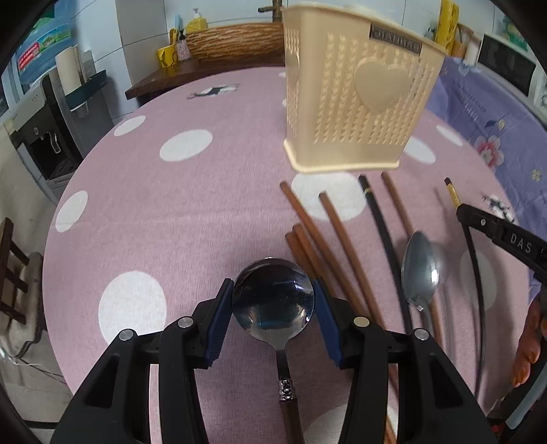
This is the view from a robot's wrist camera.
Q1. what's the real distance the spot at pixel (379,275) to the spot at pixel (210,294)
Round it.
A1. About 12 cm

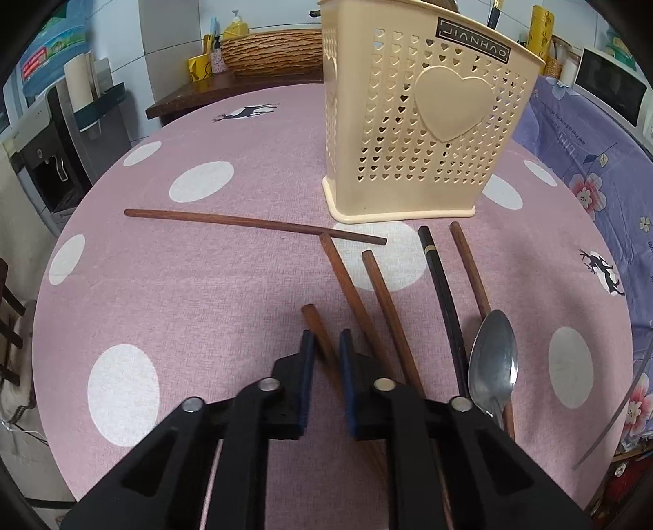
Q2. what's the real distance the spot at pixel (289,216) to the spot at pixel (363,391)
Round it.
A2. About 14 cm

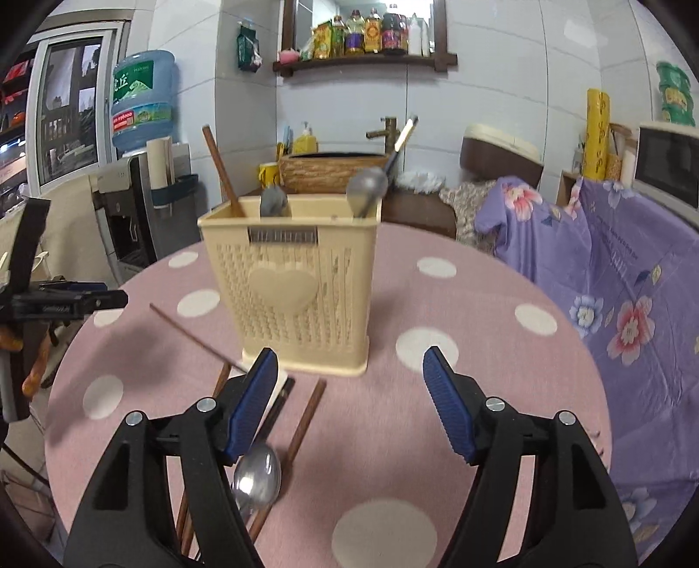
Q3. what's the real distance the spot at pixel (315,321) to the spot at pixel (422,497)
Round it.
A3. About 17 cm

